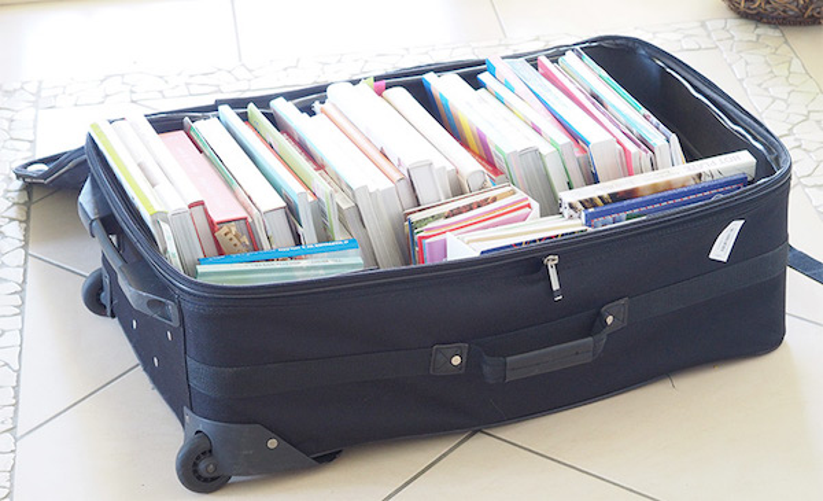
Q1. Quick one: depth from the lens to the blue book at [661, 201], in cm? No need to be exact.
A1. The blue book at [661, 201] sits 185 cm from the camera.

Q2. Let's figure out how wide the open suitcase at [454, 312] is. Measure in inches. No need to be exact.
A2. For the open suitcase at [454, 312], the width is 15 in.

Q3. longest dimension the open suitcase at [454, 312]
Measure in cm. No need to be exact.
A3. Measured along its longest side, the open suitcase at [454, 312] is about 70 cm.

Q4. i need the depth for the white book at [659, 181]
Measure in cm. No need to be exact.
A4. The distance between the lens and the white book at [659, 181] is 187 cm.

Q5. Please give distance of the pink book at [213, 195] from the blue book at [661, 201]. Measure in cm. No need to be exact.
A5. The 3D distance between the pink book at [213, 195] and the blue book at [661, 201] comes to 49 cm.

